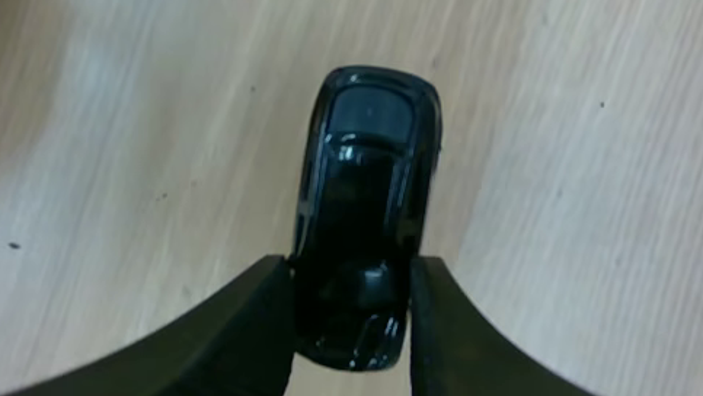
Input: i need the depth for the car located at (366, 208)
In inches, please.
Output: Roughly 4.6 in.
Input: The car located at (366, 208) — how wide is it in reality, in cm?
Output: Roughly 2.7 cm.
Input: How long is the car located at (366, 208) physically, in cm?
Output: Roughly 6.6 cm.
